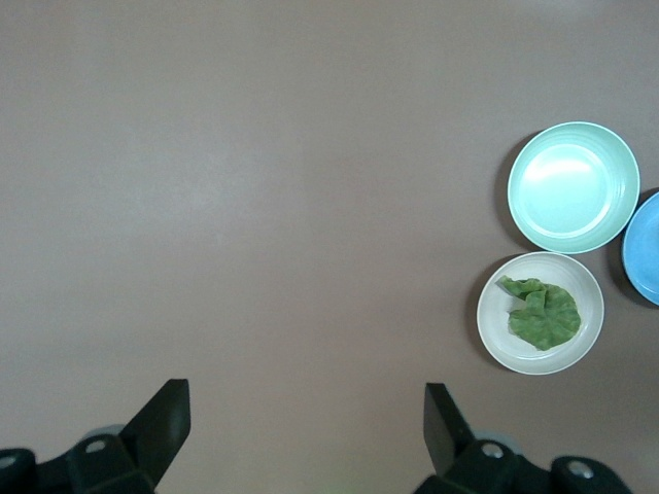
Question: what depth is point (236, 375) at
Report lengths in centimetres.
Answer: 66.4 cm.

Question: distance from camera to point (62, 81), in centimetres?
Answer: 61.6 cm.

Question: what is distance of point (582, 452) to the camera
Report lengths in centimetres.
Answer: 66.8 cm.

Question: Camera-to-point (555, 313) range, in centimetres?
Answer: 63.4 cm.

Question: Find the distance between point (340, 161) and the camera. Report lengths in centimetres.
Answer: 62.3 cm.

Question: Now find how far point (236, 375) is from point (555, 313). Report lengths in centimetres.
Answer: 52.9 cm.

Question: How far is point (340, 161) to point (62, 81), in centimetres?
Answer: 45.1 cm.

